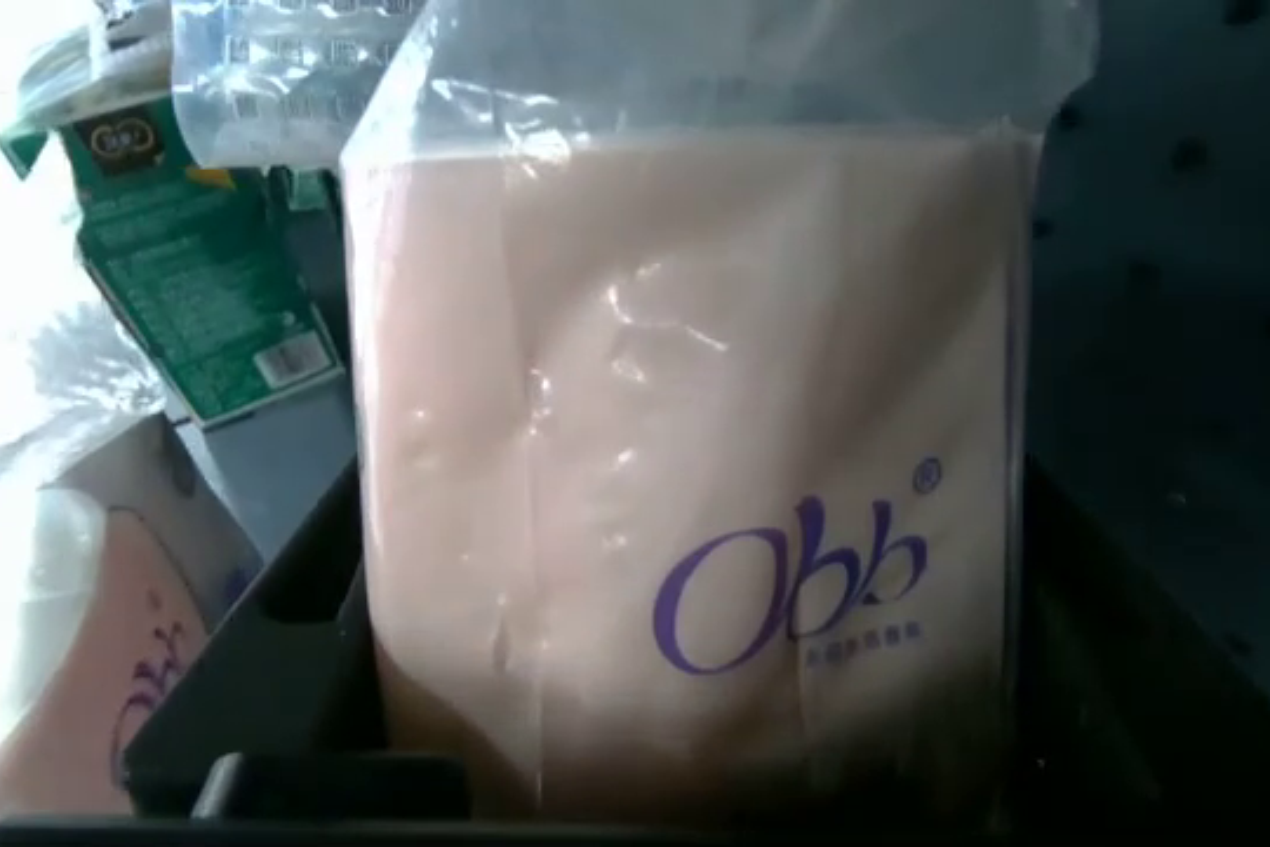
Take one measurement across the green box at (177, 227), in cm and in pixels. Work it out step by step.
Real size ≈ 19.5 cm
Edge pixels: (98, 113), (293, 393)
Size in the image = √((293 − 98)² + (393 − 113)²) = 341 px
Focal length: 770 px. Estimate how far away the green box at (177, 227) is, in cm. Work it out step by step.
Depth = focal length × real size ÷ size in the image = 770 × 19.5 ÷ 341 = 44.0 cm
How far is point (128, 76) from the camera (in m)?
0.377
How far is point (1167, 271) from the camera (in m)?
0.191
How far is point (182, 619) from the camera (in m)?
0.192
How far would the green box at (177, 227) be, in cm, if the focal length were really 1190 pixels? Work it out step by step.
Depth = focal length × real size ÷ size in the image = 1190 × 19.5 ÷ 341 = 68.0 cm
